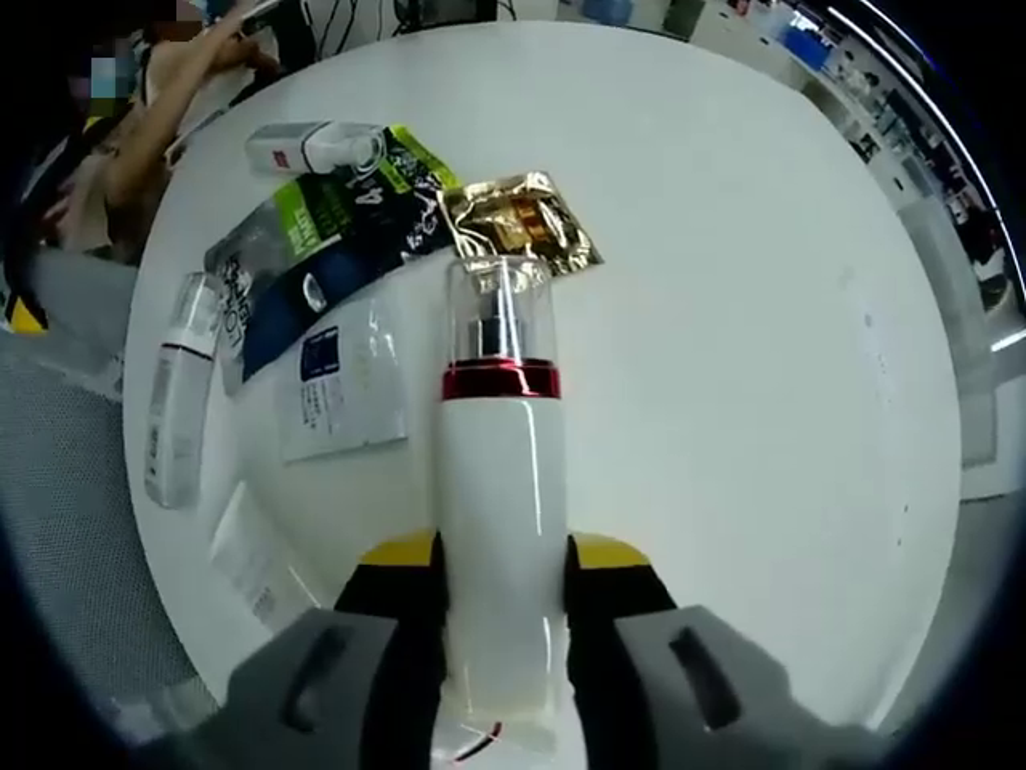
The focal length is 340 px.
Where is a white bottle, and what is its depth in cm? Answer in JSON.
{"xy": [500, 514], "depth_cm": 8.6}
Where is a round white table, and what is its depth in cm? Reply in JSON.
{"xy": [755, 289], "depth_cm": 15.2}
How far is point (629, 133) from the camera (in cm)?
17.3
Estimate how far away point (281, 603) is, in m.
0.108
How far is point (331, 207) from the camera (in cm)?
14.5
